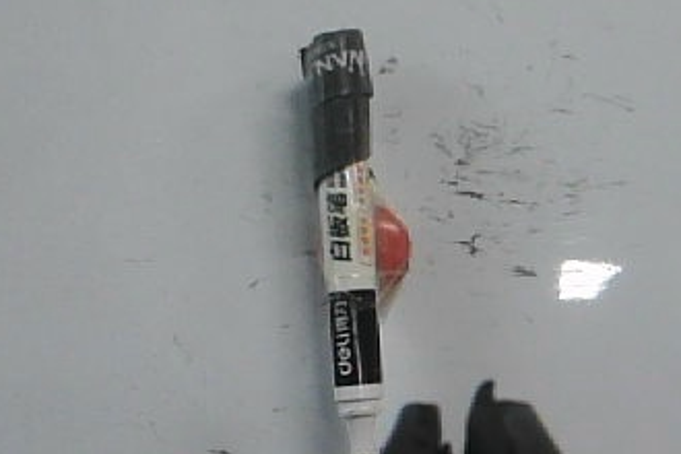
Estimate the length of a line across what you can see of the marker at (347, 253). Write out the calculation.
Actual span ≈ 1.7 cm
Endpoints: (320, 256), (376, 251)
Apparent span = √((376 − 320)² + (256 − 251)²) = 56 px
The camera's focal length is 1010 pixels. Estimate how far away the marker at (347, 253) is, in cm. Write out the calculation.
Distance = focal length × actual span / apparent span = 1010 × 1.7 / 56 = 30.7 cm
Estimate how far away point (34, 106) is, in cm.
33.4
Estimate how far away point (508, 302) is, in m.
0.326
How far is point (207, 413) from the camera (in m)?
0.324
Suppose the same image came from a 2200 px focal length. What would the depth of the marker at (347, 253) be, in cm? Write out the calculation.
Distance = focal length × actual span / apparent span = 2200 × 1.7 / 56 = 66.8 cm
